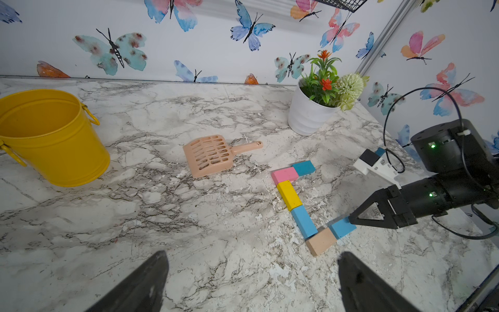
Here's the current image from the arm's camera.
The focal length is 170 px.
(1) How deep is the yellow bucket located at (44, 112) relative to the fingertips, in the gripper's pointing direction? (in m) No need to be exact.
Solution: 0.21 m
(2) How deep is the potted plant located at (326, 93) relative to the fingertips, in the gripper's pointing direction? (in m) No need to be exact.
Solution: 0.39 m
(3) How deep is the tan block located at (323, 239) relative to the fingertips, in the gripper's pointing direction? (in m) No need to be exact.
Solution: 0.17 m
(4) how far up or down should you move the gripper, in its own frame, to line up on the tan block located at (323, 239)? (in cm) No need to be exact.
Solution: Down: 19 cm
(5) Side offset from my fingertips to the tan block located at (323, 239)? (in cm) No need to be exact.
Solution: Right: 14 cm
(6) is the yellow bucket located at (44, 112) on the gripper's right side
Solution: No
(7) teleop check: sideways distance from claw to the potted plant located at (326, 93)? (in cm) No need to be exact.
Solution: Right: 18 cm
